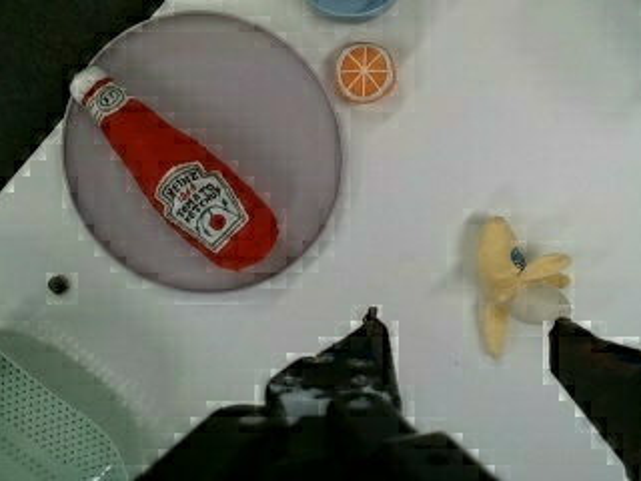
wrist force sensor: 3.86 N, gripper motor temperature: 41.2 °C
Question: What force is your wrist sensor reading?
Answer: My wrist force sensor is reading 3.86 N.

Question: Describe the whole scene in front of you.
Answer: I'm looking down at a white surface, with my dark gripper reaching in from the bottom and right. A red Heinz ketchup bottle that looks soft lies on a greyish round plate, with an orange slice beside it and a peeled banana off to the right. Part of a pale green perforated container is at the lower left, and the edge of something blue is at the top.

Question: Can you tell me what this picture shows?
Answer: It shows a white table seen from above, with a ketchup bottle on a round plate, a toy-like peeled banana, an orange slice and a pale green container with holes in it.

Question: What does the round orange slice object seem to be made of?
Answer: It looks like it's made of plastic, or something similar.

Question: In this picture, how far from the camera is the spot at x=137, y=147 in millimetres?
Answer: 515

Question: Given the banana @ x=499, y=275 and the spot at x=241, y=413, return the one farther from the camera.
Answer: banana @ x=499, y=275

